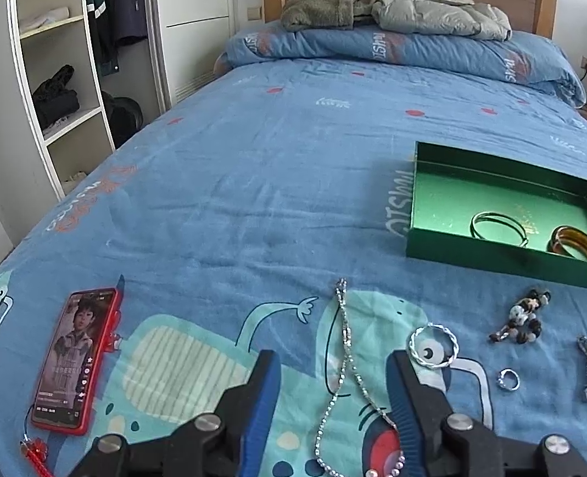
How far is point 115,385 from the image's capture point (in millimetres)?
242

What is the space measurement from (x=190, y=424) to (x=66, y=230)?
49.3 centimetres

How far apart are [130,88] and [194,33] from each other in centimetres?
40.3

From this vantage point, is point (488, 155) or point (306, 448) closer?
point (306, 448)

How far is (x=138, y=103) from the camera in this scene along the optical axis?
1376 millimetres

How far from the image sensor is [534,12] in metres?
1.126

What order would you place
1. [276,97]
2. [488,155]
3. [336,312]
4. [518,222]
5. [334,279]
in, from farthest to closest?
[276,97] → [488,155] → [518,222] → [334,279] → [336,312]

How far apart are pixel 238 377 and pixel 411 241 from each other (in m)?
0.194

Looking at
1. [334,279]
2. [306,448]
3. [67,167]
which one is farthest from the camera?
[67,167]

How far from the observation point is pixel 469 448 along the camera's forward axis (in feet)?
0.187

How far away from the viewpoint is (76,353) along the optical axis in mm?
264

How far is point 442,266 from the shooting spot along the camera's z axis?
0.300 metres

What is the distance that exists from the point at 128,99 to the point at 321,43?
88.7 cm

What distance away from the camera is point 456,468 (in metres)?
0.057

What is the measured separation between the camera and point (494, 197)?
38.4 centimetres

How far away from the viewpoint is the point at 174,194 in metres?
0.455

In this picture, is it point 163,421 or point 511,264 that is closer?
point 163,421

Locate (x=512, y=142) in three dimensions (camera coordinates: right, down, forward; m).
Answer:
(0.426, -0.203, 0.551)

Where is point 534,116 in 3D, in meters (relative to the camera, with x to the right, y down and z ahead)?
(0.669, -0.373, 0.737)

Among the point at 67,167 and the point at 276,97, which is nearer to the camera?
the point at 276,97

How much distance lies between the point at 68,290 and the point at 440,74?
4.136 feet

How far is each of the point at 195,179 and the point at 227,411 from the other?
0.441 m

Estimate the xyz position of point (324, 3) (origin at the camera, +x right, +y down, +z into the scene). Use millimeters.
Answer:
(94, -974, 1138)
